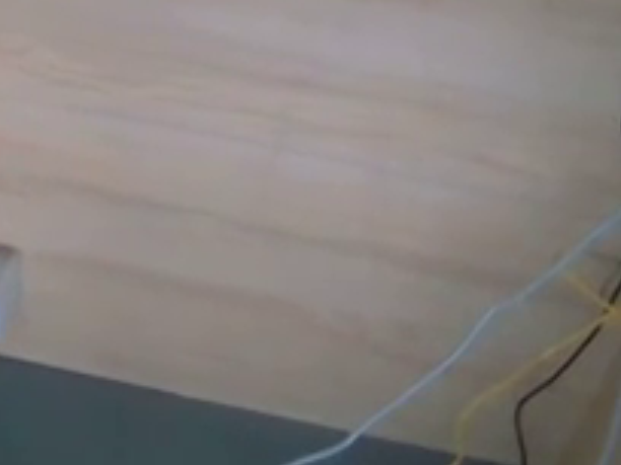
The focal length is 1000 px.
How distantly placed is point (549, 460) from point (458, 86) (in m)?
0.534

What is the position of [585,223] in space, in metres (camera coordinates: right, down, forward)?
(0.265, -0.010, 1.037)

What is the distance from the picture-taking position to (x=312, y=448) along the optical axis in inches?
48.36

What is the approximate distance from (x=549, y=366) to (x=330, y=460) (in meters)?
0.278

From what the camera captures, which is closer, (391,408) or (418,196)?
(418,196)

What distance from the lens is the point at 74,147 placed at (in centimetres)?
101.5

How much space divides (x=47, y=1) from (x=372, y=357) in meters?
0.562

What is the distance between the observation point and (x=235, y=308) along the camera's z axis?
115.7cm

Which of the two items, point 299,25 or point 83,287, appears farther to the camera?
point 83,287

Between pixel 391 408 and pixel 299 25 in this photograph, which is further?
pixel 391 408

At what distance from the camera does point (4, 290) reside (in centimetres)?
110.6

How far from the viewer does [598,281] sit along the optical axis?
1.082 metres

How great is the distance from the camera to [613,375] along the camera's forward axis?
1142 mm

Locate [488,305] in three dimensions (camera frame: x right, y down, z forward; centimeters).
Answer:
(18.2, 7.9, 112.1)

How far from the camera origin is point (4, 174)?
1.044 meters

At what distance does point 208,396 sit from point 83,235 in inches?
11.24

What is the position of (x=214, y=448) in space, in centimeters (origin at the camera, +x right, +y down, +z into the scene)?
(-12.6, 26.1, 120.9)

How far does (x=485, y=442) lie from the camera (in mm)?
1249

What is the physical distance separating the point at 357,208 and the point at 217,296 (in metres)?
0.210

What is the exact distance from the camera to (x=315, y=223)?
1.065 m

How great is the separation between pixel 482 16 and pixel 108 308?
1.843ft
